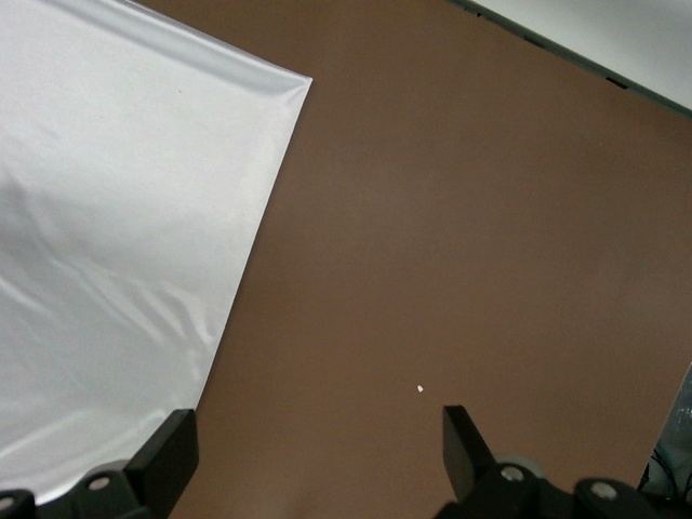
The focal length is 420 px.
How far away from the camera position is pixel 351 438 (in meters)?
0.628

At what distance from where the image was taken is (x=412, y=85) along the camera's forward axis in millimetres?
574

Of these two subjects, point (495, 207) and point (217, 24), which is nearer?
point (217, 24)

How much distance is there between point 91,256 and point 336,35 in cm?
43.4

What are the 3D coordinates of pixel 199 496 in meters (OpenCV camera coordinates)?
(-0.217, 0.344, 0.605)

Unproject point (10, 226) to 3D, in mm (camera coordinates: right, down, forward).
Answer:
(-425, -44, 521)

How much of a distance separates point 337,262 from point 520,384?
0.353 metres

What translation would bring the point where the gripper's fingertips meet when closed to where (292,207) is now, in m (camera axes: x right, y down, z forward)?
(-0.066, -0.134, 0.407)

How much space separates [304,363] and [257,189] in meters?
0.253

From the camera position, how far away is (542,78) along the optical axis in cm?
60.0

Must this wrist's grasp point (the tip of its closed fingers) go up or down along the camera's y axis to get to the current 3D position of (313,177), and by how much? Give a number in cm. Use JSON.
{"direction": "up", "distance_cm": 17.3}

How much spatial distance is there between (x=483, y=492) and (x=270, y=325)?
511 mm

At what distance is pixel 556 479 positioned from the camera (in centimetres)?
69.2

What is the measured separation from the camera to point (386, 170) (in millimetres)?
584

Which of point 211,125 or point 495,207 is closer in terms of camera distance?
point 211,125

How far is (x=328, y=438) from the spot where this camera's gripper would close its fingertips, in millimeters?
503

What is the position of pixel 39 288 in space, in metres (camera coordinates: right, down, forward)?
(-0.399, 0.035, 0.535)

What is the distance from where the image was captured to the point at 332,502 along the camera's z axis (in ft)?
2.091

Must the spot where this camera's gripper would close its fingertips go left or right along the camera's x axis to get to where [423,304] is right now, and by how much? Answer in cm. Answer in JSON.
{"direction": "right", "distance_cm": 12.1}

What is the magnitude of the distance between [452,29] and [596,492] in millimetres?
612

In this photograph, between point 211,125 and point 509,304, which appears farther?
point 509,304

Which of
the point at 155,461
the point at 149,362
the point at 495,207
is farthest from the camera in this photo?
the point at 495,207

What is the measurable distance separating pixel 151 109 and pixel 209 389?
1.253 ft

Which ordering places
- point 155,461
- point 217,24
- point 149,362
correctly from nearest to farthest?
point 155,461 → point 217,24 → point 149,362

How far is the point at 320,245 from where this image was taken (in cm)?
58.4

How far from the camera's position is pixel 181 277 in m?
0.560

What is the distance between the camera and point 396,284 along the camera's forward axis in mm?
607
